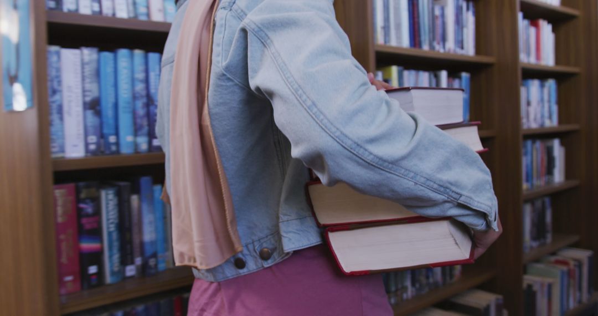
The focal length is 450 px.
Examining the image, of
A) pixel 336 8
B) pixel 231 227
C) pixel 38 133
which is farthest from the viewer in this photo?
pixel 336 8

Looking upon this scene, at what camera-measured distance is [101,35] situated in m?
1.08

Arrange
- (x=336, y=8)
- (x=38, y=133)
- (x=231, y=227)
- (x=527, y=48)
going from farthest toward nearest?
(x=527, y=48) > (x=336, y=8) > (x=38, y=133) > (x=231, y=227)

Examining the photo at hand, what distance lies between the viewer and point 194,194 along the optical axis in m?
0.60

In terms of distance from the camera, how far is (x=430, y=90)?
0.70 m

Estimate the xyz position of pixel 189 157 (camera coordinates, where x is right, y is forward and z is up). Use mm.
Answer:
(-146, 596, 0)

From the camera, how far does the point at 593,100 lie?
2201 millimetres

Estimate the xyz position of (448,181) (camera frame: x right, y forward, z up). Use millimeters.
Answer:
(168, 502, -26)

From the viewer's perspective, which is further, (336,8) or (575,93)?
(575,93)

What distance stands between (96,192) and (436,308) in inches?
47.0

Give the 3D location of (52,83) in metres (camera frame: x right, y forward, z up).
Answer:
(-0.52, 0.95, 0.16)

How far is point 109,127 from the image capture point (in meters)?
1.01

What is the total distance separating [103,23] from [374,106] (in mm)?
746

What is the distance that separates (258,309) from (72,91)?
664 mm

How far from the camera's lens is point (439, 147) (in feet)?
1.65

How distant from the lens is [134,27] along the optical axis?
40.0 inches

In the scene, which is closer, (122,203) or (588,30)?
(122,203)

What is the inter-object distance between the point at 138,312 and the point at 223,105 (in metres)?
0.72

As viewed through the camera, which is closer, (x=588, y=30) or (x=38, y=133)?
(x=38, y=133)

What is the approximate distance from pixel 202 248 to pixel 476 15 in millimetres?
1628

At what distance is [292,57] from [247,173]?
0.20m

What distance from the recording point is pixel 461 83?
1730 millimetres

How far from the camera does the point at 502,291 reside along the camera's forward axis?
178cm
